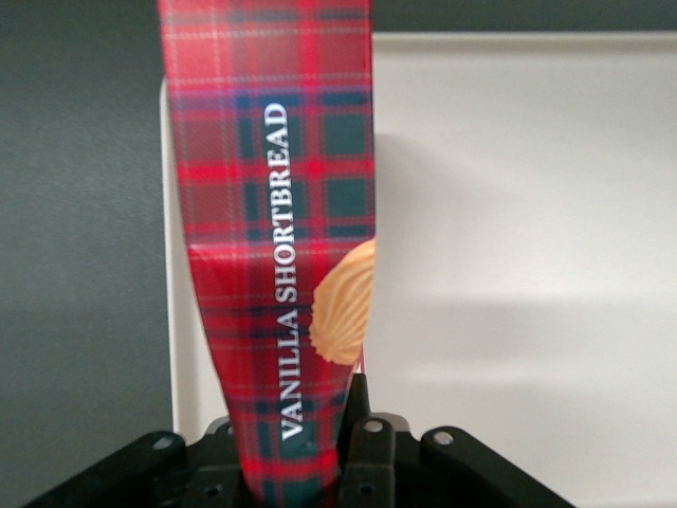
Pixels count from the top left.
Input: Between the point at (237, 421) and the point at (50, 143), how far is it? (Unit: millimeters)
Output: Around 198 millimeters.
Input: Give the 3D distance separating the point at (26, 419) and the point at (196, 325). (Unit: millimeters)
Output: Just about 99 millimeters.
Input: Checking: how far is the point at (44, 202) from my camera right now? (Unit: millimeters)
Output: Roughly 210 millimeters.
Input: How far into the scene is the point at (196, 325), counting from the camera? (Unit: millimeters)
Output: I'd say 217 millimeters.
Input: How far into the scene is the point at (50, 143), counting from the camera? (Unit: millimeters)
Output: Close to 210 millimeters.
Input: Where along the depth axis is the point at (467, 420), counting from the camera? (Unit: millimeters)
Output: I'd say 227 millimeters.
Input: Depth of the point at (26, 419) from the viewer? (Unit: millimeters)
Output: Roughly 212 millimeters.
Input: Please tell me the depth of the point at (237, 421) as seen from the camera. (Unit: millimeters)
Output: The point at (237, 421) sits about 91 millimeters away.
